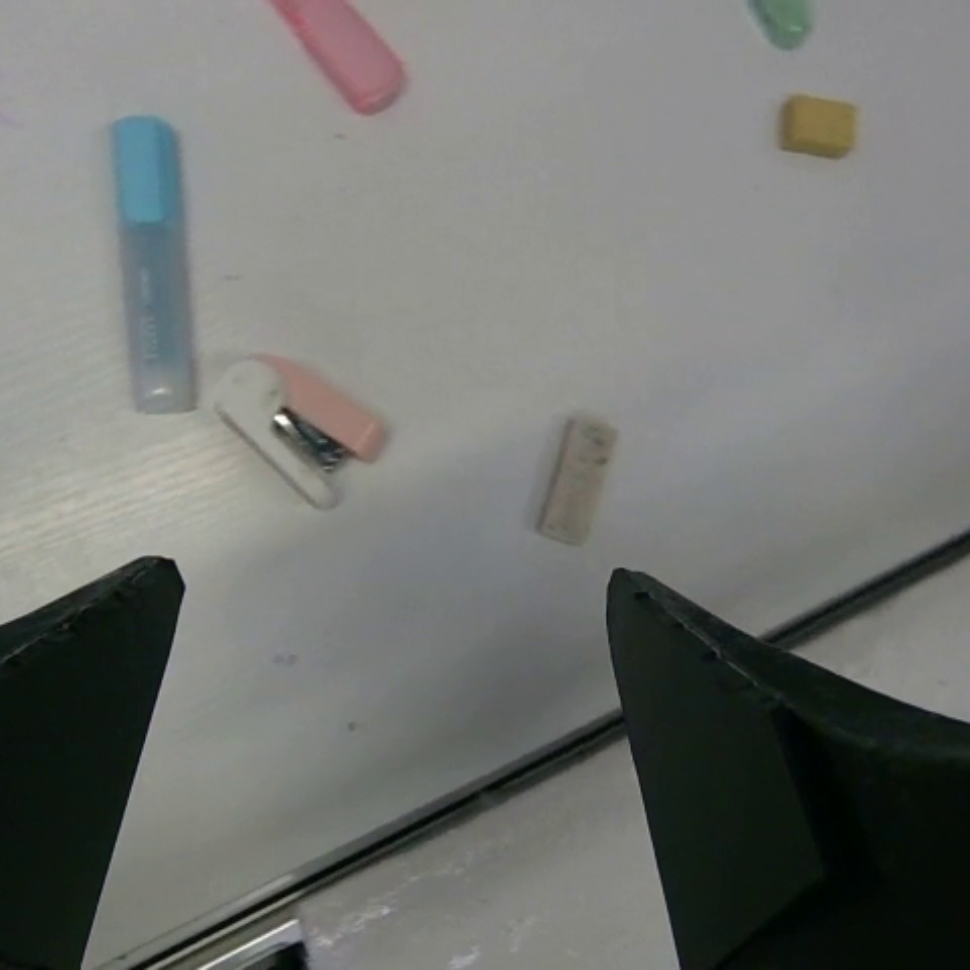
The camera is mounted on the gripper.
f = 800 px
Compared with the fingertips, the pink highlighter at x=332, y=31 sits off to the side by 3.3 cm to the left.
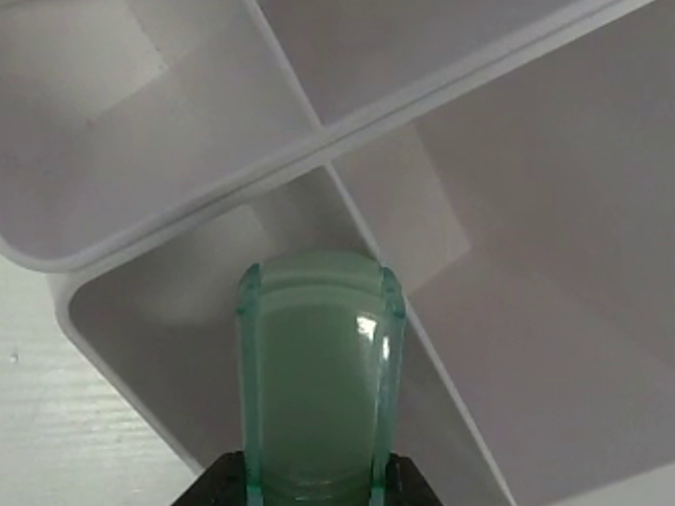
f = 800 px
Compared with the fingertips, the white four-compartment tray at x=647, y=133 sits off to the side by 5.6 cm to the right.
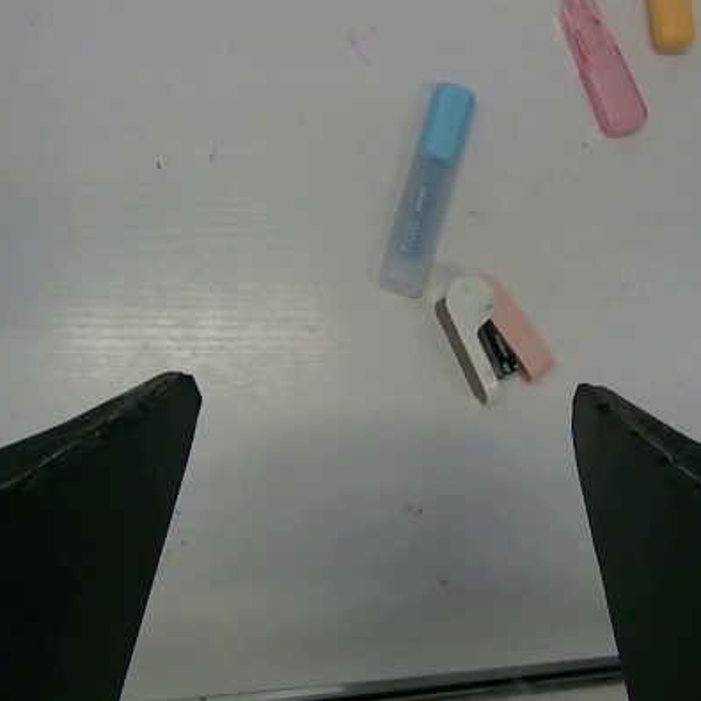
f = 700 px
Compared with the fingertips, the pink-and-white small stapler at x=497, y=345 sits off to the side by 5.0 cm to the right.
